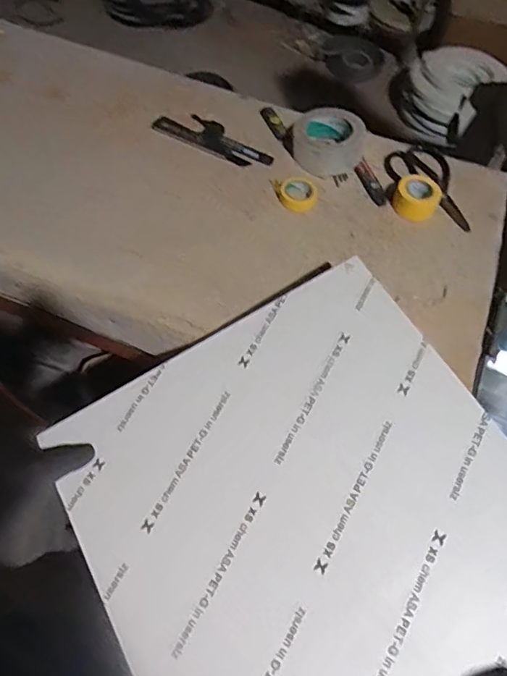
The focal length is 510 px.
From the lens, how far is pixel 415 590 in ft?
1.624

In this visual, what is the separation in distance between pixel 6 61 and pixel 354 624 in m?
1.028

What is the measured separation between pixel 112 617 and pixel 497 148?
1.067 m

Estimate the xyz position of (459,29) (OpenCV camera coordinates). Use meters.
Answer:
(0.976, -1.463, 2.416)

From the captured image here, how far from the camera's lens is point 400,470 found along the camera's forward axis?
1.772ft

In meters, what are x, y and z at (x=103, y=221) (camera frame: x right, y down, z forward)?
(-0.224, -0.174, 0.763)

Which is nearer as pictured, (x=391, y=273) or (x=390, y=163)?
(x=391, y=273)

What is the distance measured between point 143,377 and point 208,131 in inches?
18.68

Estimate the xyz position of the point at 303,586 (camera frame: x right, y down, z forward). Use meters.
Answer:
(0.049, 0.246, 0.505)

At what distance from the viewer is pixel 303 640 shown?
487mm

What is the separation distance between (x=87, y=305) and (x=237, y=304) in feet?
0.656

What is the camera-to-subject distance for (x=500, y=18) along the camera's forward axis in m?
2.336

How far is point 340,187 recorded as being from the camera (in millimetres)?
815

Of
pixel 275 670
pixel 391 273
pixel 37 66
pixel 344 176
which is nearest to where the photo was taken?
pixel 275 670

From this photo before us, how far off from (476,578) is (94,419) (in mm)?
437

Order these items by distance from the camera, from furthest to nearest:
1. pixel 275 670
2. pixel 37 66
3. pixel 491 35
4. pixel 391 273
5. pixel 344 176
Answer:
pixel 491 35, pixel 37 66, pixel 344 176, pixel 391 273, pixel 275 670

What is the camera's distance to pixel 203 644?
0.495 meters

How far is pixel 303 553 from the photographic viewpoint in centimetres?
51.7

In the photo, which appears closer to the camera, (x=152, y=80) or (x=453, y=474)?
(x=453, y=474)

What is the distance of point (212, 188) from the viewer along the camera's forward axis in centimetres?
80.5

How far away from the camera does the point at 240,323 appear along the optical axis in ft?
2.065

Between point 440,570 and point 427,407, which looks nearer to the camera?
point 440,570

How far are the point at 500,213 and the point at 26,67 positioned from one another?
0.858 m
